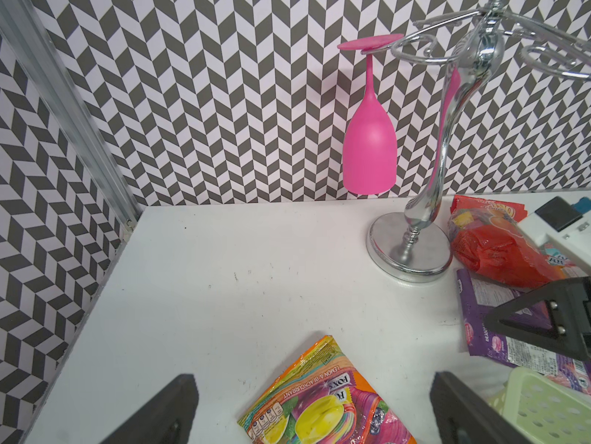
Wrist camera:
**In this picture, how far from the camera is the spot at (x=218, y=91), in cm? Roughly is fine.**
42 centimeters, roughly.

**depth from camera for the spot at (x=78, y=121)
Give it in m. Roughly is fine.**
It's about 0.42 meters away.

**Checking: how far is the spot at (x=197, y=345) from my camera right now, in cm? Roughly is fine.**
Maybe 33 centimeters.

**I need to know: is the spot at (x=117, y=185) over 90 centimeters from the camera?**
No

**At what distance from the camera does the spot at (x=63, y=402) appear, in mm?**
284 millimeters.

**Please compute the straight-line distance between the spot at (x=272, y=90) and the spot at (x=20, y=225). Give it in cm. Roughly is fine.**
Roughly 39 centimeters.

